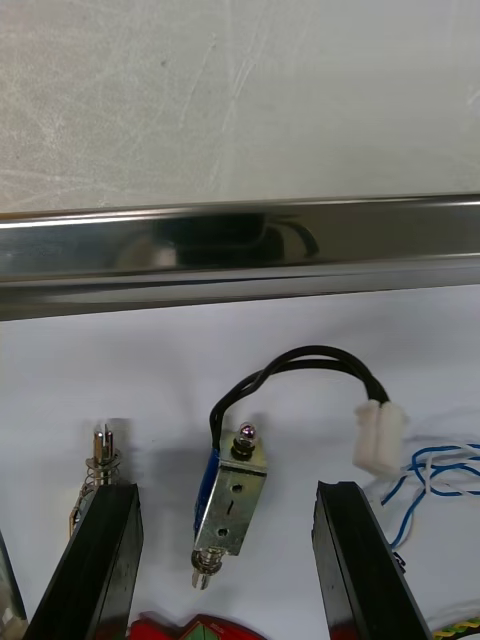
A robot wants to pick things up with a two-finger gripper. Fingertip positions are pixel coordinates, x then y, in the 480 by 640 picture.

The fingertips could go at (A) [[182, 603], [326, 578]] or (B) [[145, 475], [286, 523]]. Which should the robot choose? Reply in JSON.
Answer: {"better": "B", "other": "misses"}

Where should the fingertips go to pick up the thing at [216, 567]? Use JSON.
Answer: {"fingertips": [[156, 506], [272, 525]]}

